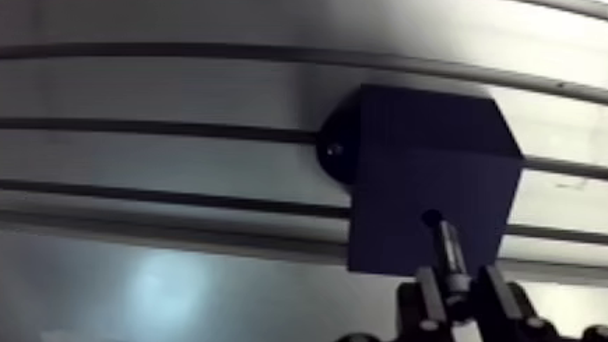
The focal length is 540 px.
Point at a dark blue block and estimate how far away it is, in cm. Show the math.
Position in the image: (439, 158)
Edges: (355, 180), (517, 180)
Apparent span = 517 - 355 = 162 px
Actual span ~ 7.4 cm
Depth = focal length * actual span / apparent span = 540 * 7.4 / 162 = 24.7 cm
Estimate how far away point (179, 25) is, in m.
0.262
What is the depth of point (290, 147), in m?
0.308
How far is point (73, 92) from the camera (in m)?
0.284
